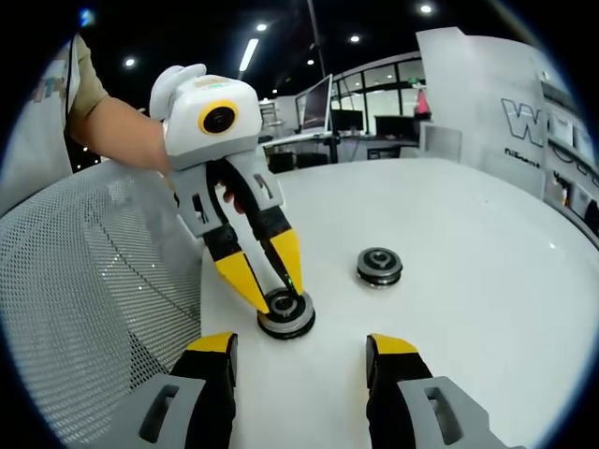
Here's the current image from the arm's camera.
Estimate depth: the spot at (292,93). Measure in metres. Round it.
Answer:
The depth is 3.62 m.
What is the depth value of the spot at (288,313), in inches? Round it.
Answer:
About 5 in from the camera.
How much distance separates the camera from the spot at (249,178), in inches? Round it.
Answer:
I'd estimate 6 in.
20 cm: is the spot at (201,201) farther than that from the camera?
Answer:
no
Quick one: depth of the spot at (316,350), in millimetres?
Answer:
About 122 mm.
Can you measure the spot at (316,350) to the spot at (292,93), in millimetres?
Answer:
~4857 mm
